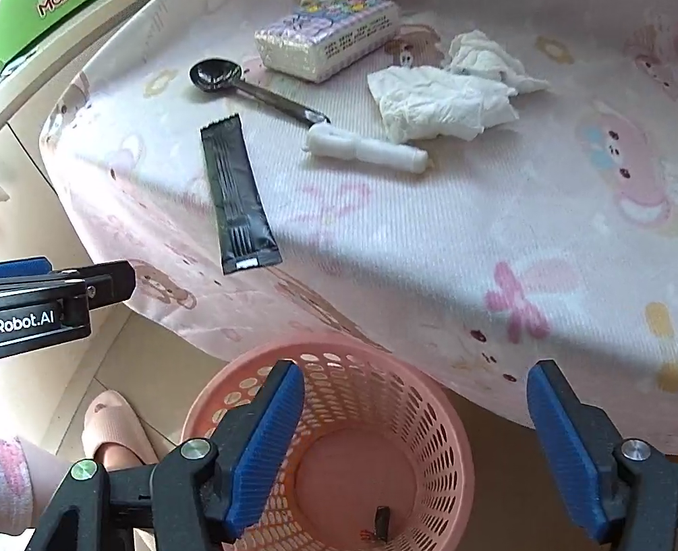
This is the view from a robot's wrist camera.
foreground pick, the pink perforated trash basket at x=451, y=439 vs the surface at x=638, y=180 - The surface at x=638, y=180
camera depth of the white plastic tube at x=367, y=149 - 6.5 inches
the black spoon at x=256, y=92 camera depth - 8.1 inches
closer: the tissue pack at x=330, y=34 or the pink cartoon tablecloth at x=586, y=223 - The pink cartoon tablecloth
the black sachet wrapper at x=237, y=203 depth (from camera) - 6.4 inches
Distance (the tissue pack at x=330, y=34, the pink perforated trash basket at x=451, y=439) - 11.8 inches
